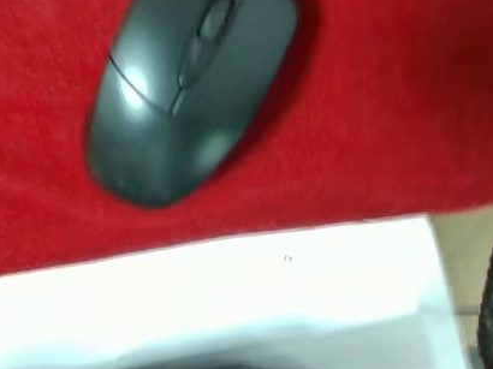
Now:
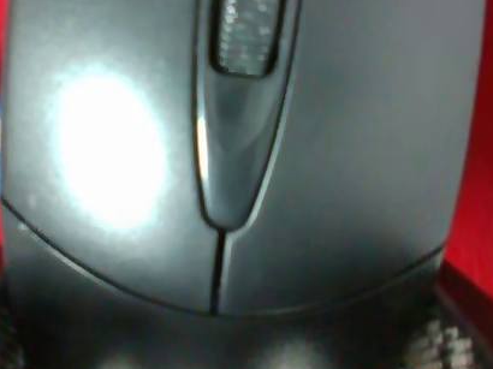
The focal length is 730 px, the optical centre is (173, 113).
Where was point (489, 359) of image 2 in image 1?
on the gripper
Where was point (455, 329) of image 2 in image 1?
on the gripper
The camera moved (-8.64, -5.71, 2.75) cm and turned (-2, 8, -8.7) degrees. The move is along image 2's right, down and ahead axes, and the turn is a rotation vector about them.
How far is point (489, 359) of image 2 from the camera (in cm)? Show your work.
Same point in image 1: it moves with the camera, so can't triangulate
Depth by eye ≈ 9.4 cm
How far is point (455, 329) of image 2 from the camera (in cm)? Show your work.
Same point in image 1: it moves with the camera, so can't triangulate
Depth by eye ≈ 10.4 cm
